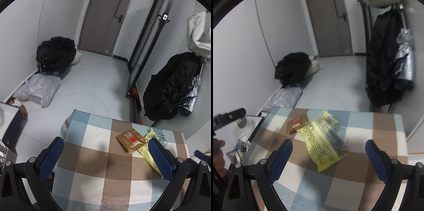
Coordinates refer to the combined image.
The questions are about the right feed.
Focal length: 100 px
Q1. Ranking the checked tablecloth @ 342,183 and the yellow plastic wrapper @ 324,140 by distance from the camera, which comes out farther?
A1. It's the yellow plastic wrapper.

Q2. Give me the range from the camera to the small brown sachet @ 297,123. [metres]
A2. Estimated at 0.255 m.

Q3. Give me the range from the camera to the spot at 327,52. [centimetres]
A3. Estimated at 215.6 cm.

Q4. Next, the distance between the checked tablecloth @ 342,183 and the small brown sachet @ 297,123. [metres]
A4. 0.180 m or so.

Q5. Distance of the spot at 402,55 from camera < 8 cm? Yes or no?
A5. No.

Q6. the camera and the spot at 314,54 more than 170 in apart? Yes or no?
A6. No.

